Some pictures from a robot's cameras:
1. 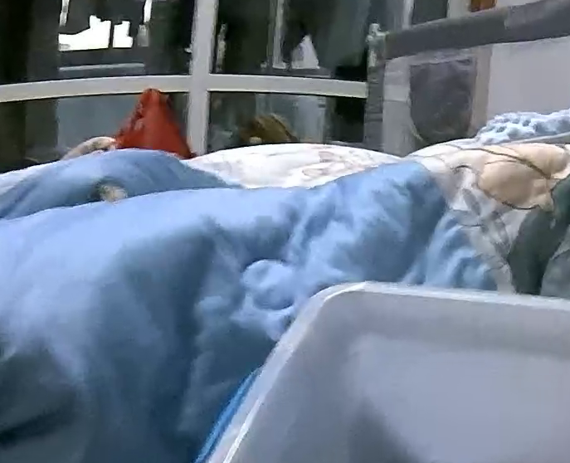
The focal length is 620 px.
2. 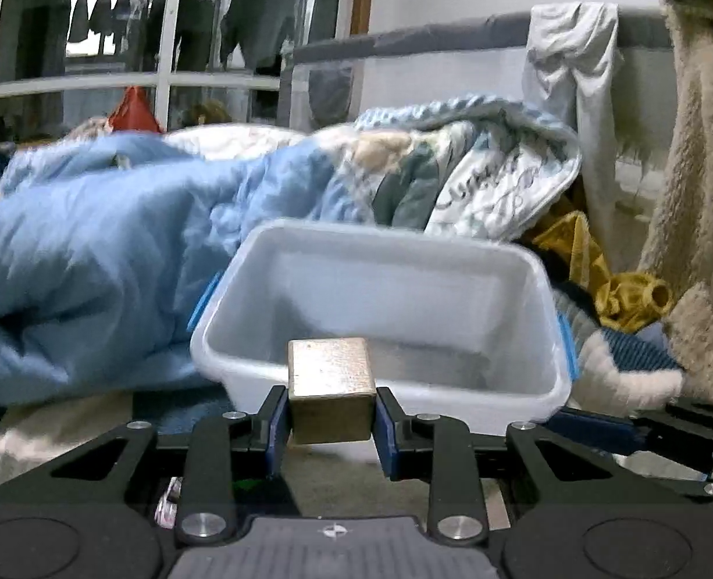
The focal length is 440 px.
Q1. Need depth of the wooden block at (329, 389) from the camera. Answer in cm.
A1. 13.8 cm

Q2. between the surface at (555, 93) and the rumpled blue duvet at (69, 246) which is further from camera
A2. the surface at (555, 93)

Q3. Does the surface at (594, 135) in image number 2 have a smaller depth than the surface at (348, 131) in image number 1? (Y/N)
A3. Y

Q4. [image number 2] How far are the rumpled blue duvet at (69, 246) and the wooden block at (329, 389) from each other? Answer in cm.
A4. 28.8 cm

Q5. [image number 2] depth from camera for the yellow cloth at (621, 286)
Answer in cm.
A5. 47.7 cm

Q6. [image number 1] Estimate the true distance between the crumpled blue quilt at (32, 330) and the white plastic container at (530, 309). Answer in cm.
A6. 26.3 cm

